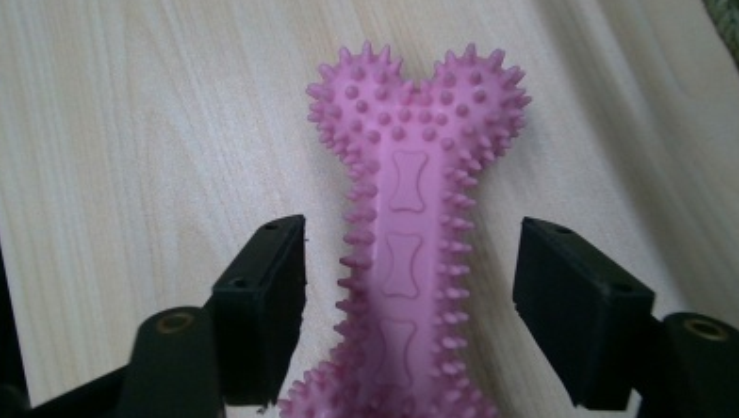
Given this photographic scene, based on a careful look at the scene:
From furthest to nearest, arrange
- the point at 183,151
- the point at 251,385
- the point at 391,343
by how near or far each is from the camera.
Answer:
the point at 183,151 > the point at 391,343 > the point at 251,385

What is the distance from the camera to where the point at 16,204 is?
148 millimetres

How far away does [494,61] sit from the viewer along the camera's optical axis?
0.338 ft

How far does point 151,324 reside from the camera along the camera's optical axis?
0.065m

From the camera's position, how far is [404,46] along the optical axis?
135 millimetres

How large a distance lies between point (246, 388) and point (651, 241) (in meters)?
0.114

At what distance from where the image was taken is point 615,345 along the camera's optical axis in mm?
66

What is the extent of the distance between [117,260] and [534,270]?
13.2 cm

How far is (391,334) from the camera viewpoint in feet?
0.314

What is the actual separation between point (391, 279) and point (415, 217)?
0.016 m

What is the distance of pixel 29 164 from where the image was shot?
149 millimetres

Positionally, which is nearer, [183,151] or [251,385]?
[251,385]

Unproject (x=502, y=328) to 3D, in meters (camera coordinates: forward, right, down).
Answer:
(0.119, 0.039, 0.035)

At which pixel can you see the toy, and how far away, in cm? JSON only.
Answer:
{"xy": [410, 241], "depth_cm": 9.8}

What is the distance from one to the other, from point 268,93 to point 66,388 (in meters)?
0.120

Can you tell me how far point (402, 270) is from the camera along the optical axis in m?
0.097

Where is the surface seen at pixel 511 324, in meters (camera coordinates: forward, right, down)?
(0.119, 0.042, 0.034)

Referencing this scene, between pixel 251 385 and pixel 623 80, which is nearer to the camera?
pixel 251 385
